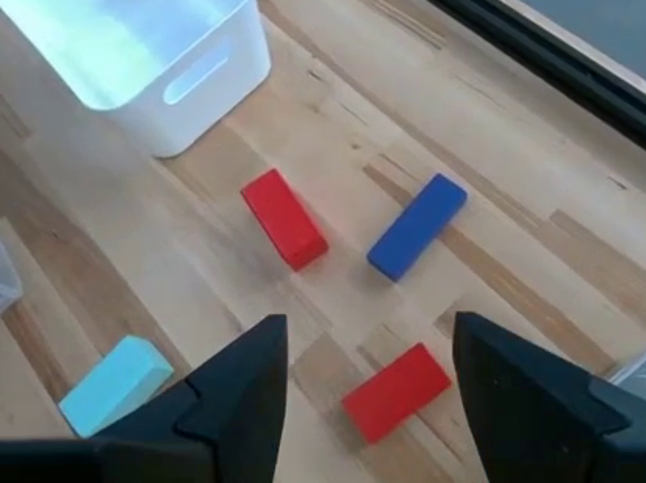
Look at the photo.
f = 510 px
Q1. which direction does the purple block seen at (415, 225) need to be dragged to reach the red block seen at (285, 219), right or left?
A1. left

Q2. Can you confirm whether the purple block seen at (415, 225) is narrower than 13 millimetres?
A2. no

